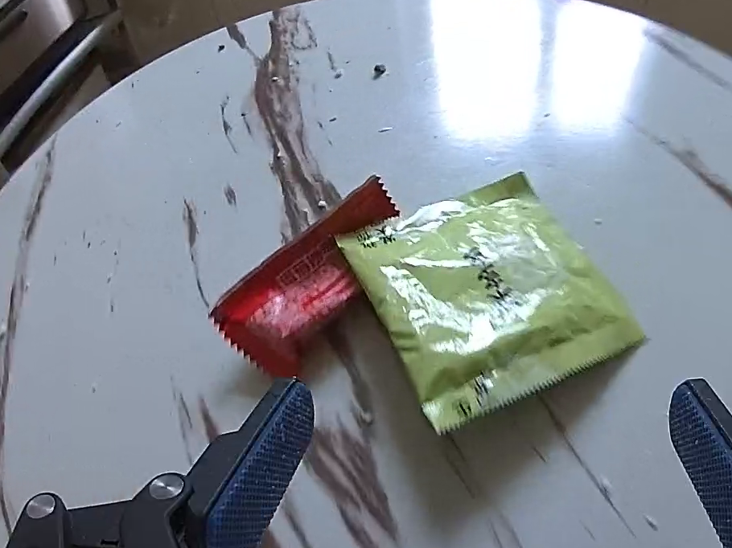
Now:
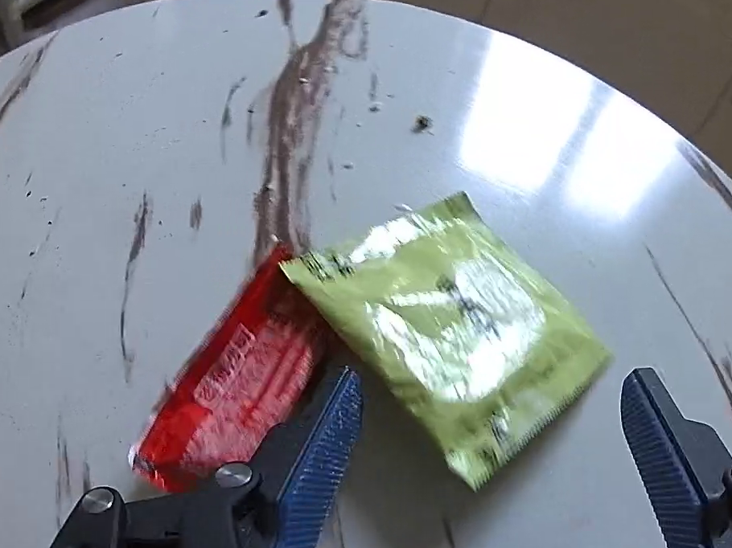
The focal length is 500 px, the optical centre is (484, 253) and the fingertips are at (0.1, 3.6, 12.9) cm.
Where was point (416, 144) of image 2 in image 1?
[380, 85]
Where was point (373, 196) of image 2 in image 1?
[360, 130]
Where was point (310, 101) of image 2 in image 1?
[286, 90]
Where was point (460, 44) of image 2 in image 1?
[400, 6]
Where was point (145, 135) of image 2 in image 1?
[167, 163]
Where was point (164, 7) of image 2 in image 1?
[137, 77]
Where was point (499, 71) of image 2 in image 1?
[445, 14]
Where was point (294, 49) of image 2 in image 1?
[258, 61]
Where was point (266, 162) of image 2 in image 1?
[270, 140]
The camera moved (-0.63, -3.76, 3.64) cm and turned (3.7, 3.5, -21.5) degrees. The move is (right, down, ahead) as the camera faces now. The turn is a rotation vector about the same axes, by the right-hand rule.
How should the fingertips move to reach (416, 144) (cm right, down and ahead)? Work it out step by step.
Same point in image 1: (380, 85)
Lens distortion: too large to triangulate
Depth ~ 18.8 cm
Right of the camera = (x - centre x) * depth / focal length = (416 - 484) * 18.8 / 500 = -2.6 cm
Down from the camera = (y - centre y) * depth / focal length = (144 - 253) * 18.8 / 500 = -4.1 cm
From the fingertips = (right, down, depth) - fingertips = (-2.6, -4.1, 18.8) - (0.1, 3.6, 12.9) = (-2.7, -7.7, 5.9) cm
Is that point where the fingertips would close? no
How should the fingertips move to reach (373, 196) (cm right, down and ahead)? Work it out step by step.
Same point in image 1: (360, 130)
Lens distortion: too large to triangulate
Depth ~ 16.7 cm
Right of the camera = (x - centre x) * depth / focal length = (373 - 484) * 16.7 / 500 = -3.7 cm
Down from the camera = (y - centre y) * depth / focal length = (196 - 253) * 16.7 / 500 = -1.9 cm
From the fingertips = (right, down, depth) - fingertips = (-3.7, -1.9, 16.7) - (0.1, 3.6, 12.9) = (-3.8, -5.5, 3.8) cm
Is that point where the fingertips would close? no
